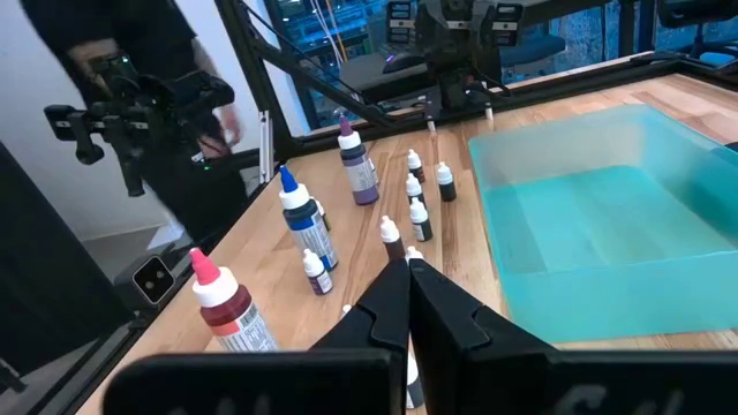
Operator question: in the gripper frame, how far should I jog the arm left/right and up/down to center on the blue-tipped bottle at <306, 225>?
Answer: 7.8 cm left, 8.7 cm down
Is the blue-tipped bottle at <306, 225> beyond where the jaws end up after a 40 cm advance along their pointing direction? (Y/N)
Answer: N
